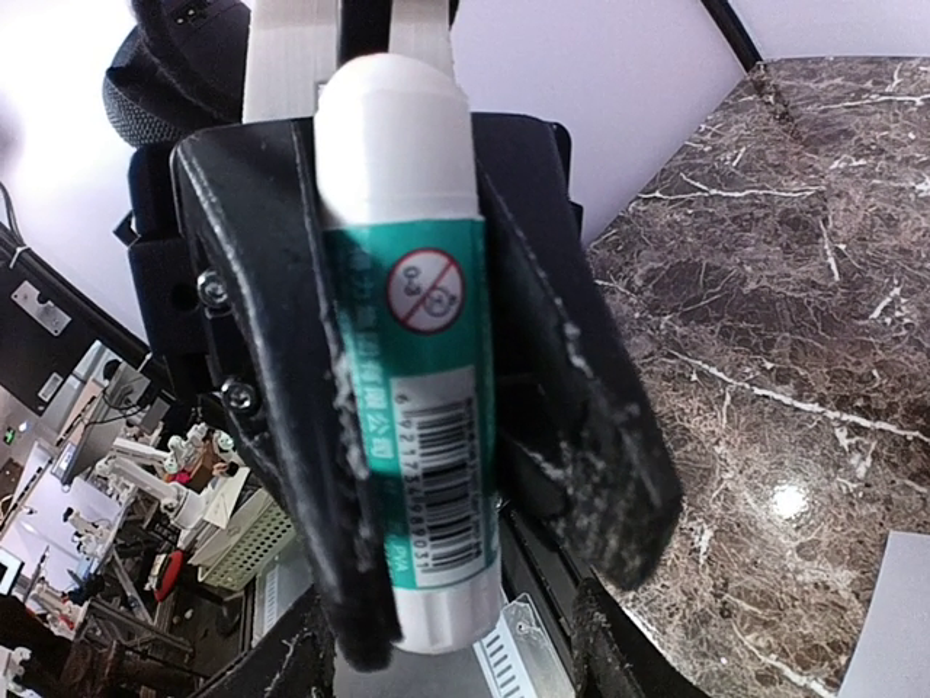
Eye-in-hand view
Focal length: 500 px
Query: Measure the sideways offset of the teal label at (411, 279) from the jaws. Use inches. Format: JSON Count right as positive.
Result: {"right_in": -0.2}
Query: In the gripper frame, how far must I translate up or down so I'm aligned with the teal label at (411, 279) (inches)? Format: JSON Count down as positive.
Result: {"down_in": -2.7}
